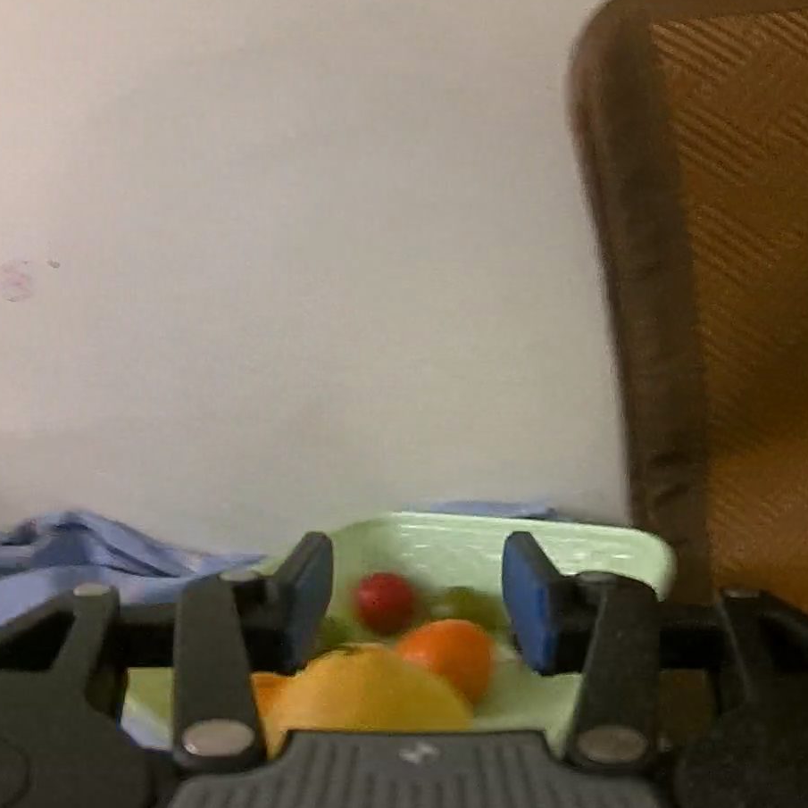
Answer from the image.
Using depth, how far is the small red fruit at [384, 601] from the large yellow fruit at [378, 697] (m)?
Just about 0.129 meters.
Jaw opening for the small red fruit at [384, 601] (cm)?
Somewhere near 2.9 centimeters.
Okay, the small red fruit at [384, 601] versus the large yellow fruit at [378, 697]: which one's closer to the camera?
Closer: the large yellow fruit
